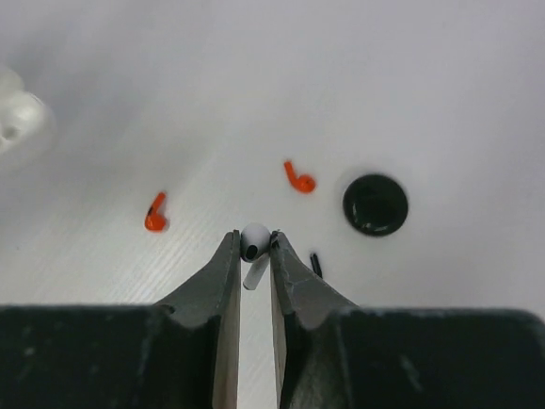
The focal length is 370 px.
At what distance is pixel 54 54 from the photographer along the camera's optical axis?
0.322 m

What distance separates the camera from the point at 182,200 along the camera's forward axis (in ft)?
0.974

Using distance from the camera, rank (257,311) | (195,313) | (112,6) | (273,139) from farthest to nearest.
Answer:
(112,6)
(273,139)
(257,311)
(195,313)

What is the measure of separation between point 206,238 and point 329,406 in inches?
9.97

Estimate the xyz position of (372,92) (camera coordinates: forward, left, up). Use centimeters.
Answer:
(31.0, -8.4, 9.4)

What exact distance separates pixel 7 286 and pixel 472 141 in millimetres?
394

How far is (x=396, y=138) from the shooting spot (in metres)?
0.303

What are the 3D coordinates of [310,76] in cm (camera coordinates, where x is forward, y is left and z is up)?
(31.3, -3.2, 10.9)

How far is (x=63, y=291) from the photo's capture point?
0.286 metres

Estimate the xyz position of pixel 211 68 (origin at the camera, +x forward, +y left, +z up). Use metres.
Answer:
(0.316, 0.053, 0.119)

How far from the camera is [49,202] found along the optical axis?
298mm

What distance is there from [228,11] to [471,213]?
26.8 cm

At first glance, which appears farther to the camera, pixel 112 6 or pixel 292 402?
pixel 112 6

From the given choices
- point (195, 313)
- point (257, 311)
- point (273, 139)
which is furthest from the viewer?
point (273, 139)

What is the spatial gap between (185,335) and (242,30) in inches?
12.86

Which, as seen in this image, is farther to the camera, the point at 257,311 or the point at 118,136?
the point at 118,136

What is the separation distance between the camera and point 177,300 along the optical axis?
0.264 ft

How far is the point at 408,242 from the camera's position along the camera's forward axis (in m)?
0.288

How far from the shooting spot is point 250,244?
0.451 feet

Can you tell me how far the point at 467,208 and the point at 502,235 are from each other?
0.106ft

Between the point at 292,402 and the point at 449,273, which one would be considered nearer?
the point at 292,402

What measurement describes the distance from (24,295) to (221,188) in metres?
0.179

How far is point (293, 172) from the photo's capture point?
0.970 feet
